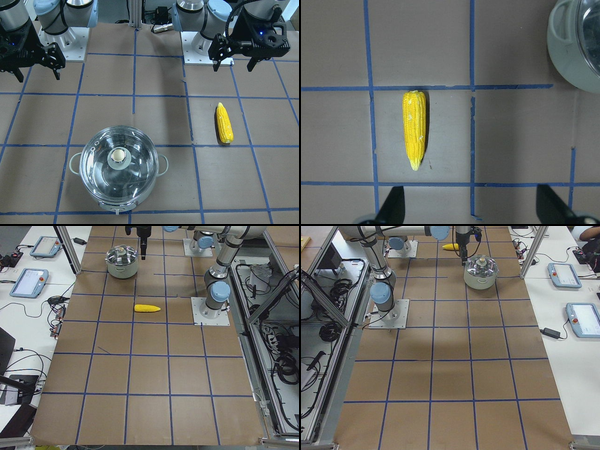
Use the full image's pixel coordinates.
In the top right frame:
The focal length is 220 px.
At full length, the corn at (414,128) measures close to 18.2 centimetres.
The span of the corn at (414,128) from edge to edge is 4.7 centimetres.
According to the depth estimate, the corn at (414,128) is 47.2 centimetres from the camera.
